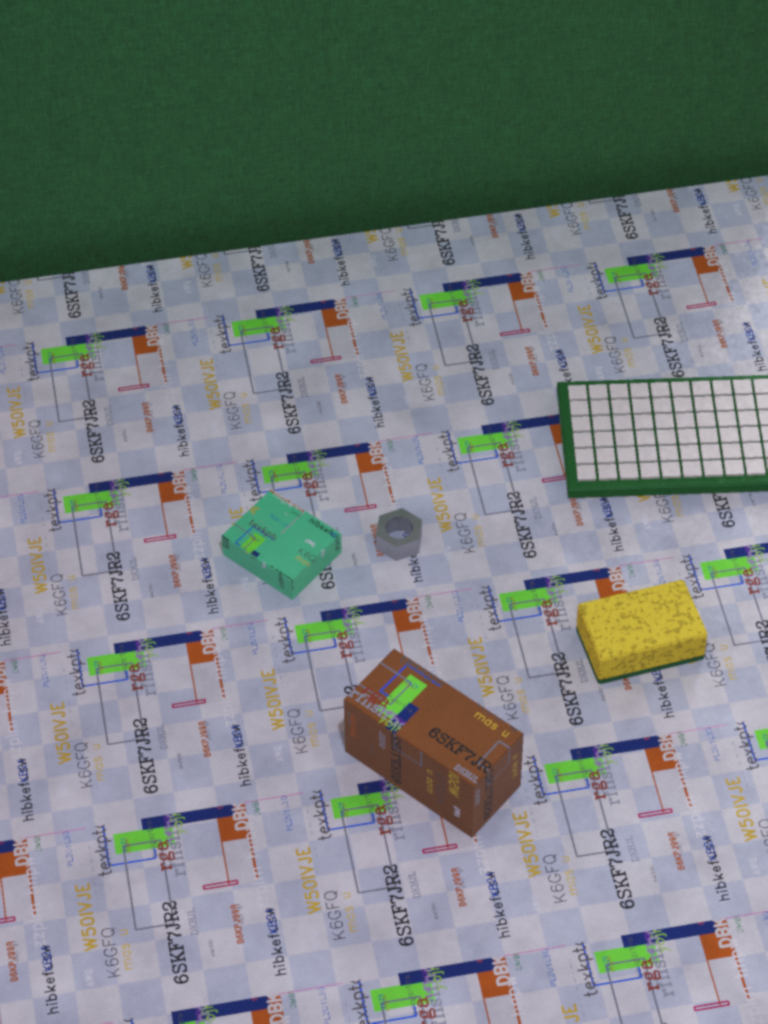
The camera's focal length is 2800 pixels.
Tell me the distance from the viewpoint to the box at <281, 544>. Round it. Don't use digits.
two hundred forty-five centimetres
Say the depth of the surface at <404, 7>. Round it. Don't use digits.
two hundred fifty-five centimetres
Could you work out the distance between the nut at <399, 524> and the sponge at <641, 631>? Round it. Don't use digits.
twenty-five centimetres
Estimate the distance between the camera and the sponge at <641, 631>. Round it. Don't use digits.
two hundred thirty-eight centimetres
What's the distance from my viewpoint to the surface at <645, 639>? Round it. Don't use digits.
two hundred thirty-seven centimetres
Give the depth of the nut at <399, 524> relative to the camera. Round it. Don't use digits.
two hundred forty-nine centimetres
